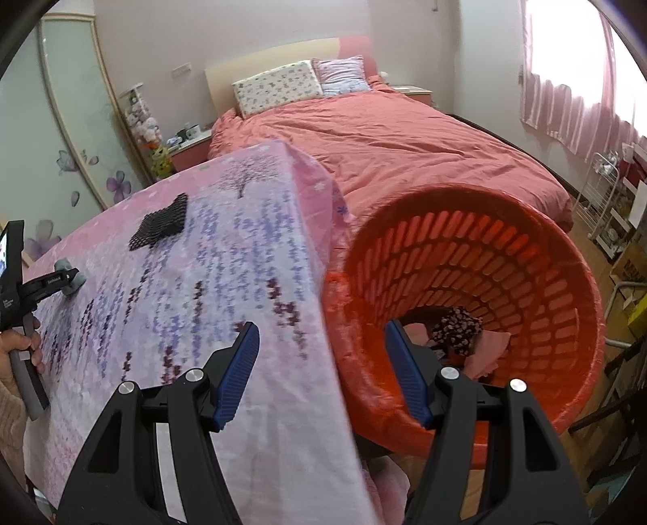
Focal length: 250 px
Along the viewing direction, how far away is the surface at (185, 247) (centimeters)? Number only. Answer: 24.5
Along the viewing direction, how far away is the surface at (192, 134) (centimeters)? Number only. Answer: 176.2
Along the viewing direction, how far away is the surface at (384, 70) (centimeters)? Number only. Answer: 192.4
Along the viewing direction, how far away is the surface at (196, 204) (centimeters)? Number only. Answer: 30.8
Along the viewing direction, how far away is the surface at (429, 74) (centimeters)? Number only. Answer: 201.1
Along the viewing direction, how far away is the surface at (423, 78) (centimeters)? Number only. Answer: 204.4
